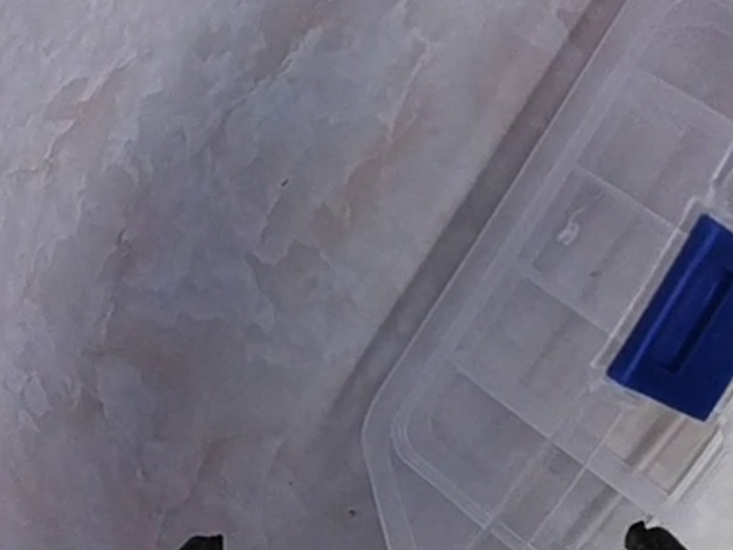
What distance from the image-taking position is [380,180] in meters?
0.18

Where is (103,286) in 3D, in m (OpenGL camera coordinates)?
(-0.092, -0.005, -0.226)

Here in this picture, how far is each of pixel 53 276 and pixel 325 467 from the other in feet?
0.43

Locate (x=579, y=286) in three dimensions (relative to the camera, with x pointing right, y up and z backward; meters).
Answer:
(0.050, -0.003, -0.155)

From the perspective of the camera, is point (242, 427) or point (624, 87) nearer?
point (624, 87)

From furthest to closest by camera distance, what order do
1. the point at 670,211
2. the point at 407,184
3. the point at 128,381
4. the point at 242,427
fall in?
the point at 128,381, the point at 242,427, the point at 407,184, the point at 670,211

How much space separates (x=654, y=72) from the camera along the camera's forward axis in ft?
0.49

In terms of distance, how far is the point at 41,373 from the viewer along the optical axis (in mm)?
241

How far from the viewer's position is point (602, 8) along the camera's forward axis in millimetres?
155

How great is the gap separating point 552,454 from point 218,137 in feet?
0.44

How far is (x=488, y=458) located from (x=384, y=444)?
0.03 metres

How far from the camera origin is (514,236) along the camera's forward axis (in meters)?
0.16

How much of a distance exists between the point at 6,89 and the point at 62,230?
0.08 meters

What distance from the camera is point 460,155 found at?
17.0 centimetres

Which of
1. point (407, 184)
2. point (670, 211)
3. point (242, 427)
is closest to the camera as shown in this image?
point (670, 211)

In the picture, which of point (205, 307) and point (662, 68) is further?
point (205, 307)

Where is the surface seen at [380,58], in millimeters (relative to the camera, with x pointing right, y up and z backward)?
(4, 60, -182)

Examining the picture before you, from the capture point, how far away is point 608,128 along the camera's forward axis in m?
0.15

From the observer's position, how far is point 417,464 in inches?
6.74

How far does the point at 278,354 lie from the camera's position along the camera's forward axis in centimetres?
19.2

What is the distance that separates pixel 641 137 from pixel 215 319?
0.428 ft

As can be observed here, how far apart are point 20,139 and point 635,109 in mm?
235

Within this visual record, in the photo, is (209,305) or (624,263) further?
(209,305)
